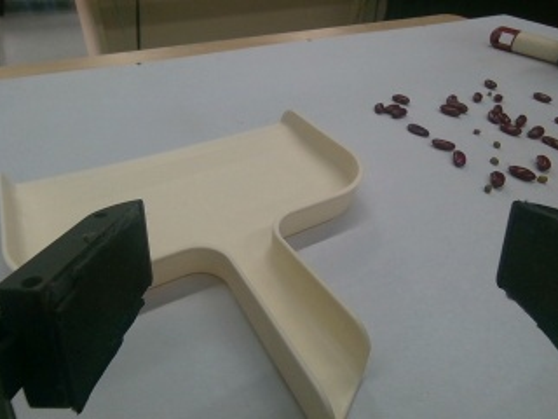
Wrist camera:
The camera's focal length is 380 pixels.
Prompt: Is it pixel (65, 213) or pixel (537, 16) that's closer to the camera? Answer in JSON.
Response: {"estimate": "pixel (65, 213)"}

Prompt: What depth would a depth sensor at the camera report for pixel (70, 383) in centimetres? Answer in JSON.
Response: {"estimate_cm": 6.3}

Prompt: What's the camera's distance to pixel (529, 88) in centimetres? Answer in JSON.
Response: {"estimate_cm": 36.6}

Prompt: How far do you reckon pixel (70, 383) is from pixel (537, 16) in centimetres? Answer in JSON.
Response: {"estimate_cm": 114.9}

